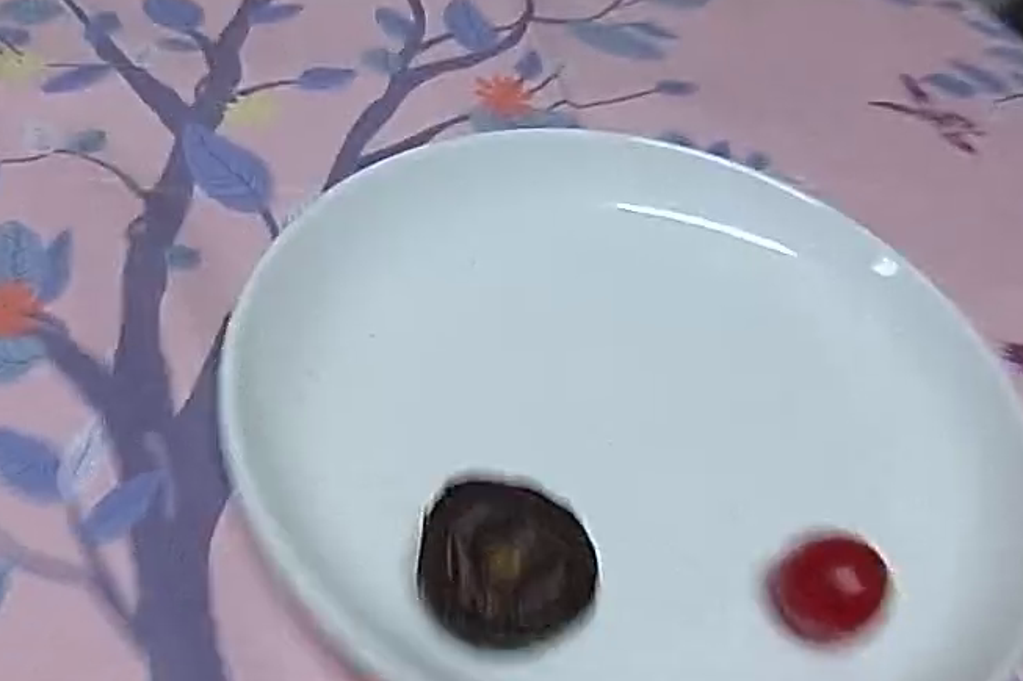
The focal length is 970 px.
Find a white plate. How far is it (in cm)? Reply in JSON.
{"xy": [655, 334], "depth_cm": 32.8}
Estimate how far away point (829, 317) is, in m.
0.343
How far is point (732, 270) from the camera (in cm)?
34.8
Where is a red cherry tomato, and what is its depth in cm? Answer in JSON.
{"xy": [829, 581], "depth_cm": 24.4}
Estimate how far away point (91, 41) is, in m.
0.376
